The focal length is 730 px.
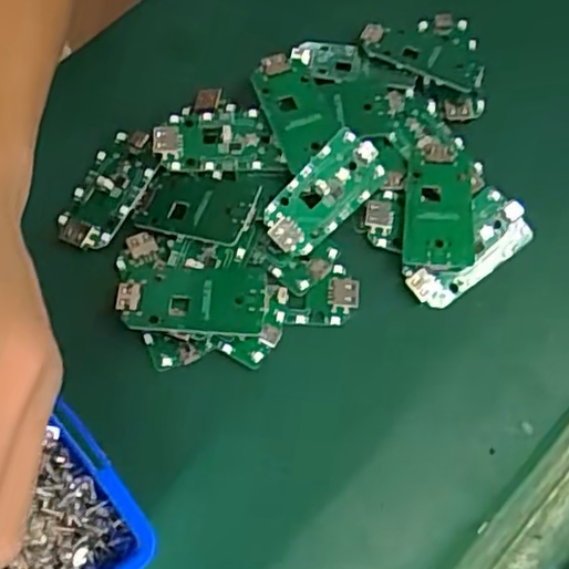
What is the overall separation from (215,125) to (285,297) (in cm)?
8.9

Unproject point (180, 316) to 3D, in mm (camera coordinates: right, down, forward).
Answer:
(-44, 13, 305)

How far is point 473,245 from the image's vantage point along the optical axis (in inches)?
13.04

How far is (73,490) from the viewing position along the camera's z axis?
0.270 meters

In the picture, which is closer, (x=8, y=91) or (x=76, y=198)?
(x=8, y=91)

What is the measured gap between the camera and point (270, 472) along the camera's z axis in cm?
30.5

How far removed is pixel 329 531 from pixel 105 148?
204 millimetres

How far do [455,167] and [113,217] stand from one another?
6.41 inches

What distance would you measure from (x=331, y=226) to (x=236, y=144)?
5.9 centimetres

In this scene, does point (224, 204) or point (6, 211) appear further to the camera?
point (224, 204)

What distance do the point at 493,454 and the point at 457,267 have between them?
0.272 feet

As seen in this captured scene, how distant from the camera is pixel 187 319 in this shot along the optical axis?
0.304m

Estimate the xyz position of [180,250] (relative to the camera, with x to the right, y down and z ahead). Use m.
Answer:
(-0.046, -0.015, 0.324)

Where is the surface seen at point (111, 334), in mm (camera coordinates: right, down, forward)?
(-76, 22, 319)

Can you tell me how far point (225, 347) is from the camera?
0.318m

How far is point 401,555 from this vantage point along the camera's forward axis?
29.8 cm

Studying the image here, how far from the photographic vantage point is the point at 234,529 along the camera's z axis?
29.6cm

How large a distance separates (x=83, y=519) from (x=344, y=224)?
170 millimetres

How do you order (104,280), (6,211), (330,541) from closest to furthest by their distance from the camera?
(6,211), (330,541), (104,280)

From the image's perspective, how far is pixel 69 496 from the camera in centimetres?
26.9

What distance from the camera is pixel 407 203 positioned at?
34.3 cm

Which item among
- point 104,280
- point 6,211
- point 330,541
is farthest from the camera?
point 104,280

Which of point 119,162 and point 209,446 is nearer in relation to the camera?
point 209,446
